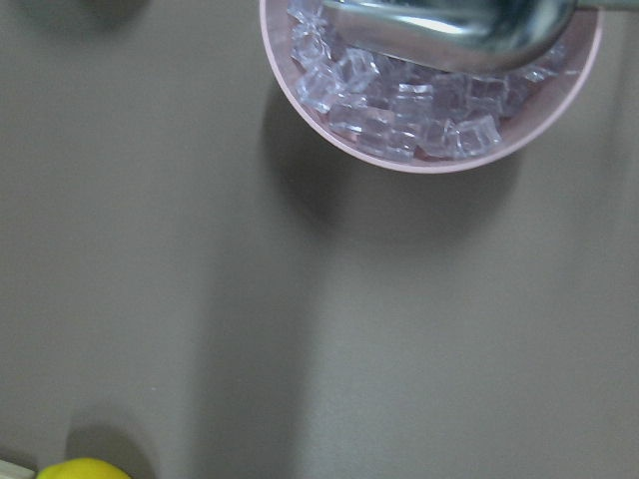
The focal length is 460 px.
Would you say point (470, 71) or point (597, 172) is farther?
point (597, 172)

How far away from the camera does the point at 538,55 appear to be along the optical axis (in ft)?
0.888

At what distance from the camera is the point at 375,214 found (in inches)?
14.42

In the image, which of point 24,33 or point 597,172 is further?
point 24,33

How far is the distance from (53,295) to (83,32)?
8.67 inches

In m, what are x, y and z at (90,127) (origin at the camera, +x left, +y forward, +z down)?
(0.190, 0.380, -0.091)

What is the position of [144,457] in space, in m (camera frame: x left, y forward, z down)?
(0.144, 0.377, 0.180)

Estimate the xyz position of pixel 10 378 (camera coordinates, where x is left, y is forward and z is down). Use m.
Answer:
(0.259, 0.384, 0.118)

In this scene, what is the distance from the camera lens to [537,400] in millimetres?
359

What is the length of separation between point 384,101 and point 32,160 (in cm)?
29.3

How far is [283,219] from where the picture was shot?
371mm

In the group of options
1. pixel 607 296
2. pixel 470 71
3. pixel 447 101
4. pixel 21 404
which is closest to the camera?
pixel 470 71

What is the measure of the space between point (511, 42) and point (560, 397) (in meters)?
0.266

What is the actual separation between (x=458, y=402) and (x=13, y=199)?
1.313ft

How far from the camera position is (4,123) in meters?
0.386

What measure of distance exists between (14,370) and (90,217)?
0.474 ft

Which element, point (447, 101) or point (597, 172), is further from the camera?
point (597, 172)

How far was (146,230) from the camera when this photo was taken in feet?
1.237

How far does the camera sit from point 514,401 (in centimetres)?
36.0

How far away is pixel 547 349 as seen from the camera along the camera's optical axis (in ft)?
1.177

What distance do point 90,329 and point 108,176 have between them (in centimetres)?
12.7

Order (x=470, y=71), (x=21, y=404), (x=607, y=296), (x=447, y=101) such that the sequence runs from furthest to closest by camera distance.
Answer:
1. (x=21, y=404)
2. (x=607, y=296)
3. (x=447, y=101)
4. (x=470, y=71)

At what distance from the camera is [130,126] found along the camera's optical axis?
0.378 m
